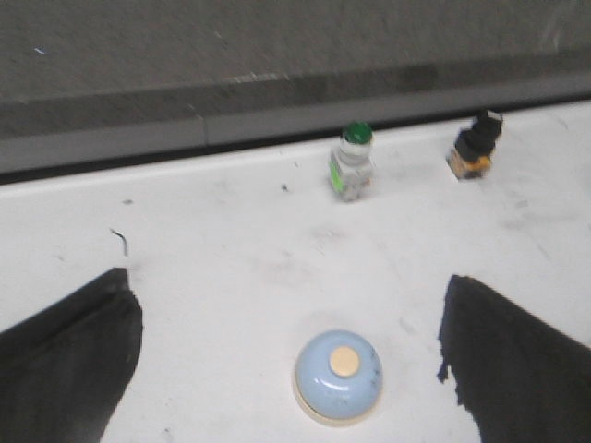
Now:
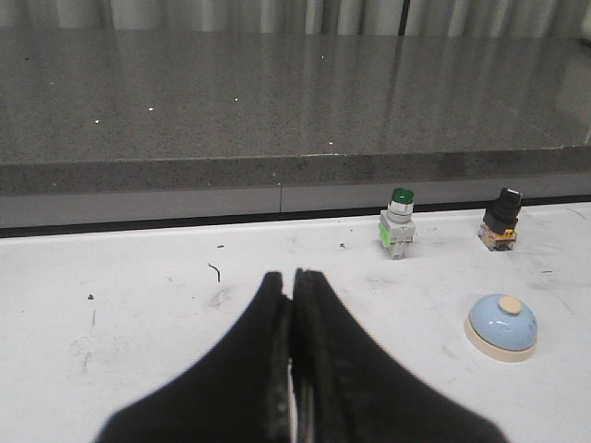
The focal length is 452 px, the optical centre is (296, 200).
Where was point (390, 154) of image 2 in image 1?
[341, 69]
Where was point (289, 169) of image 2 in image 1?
[210, 97]
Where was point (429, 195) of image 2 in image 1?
[391, 111]
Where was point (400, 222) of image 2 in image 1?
[354, 165]
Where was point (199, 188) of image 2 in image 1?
[93, 129]
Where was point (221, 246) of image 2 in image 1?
[128, 202]
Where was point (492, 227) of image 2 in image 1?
[464, 154]
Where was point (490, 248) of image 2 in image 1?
[460, 177]
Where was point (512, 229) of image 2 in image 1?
[486, 156]
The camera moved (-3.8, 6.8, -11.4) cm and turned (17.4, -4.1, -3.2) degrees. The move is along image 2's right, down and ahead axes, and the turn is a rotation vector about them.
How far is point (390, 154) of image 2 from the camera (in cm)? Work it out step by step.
Same point in image 1: (341, 69)
Lens distortion: small
Without the rotation = (341, 69) rotated by (-17.4, 4.1, 3.2) degrees = (375, 213)
Shift in y = 213 - 154 = 59 px
Pixels from centre = 213 - 200 = 13 px
Depth = (focal length × move down - pixels from centre × move ahead) / shift = (452 × 6.8 - 13 × (-11.4)) / 59 = (3073.6 - (-148.2)) / 59 = 3221.8 / 59 = 54.6 cm
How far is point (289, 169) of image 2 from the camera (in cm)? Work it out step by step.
Same point in image 1: (210, 97)
Lens distortion: small
Without the rotation = (210, 97) rotated by (-17.4, 4.1, 3.2) degrees = (247, 233)
Shift in y = 233 - 169 = 64 px
Pixels from centre = 233 - 200 = 33 px
Depth = (focal length × move down - pixels from centre × move ahead) / shift = (452 × 6.8 - 33 × (-11.4)) / 64 = (3073.6 - (-376.2)) / 64 = 3449.8 / 64 = 53.9 cm
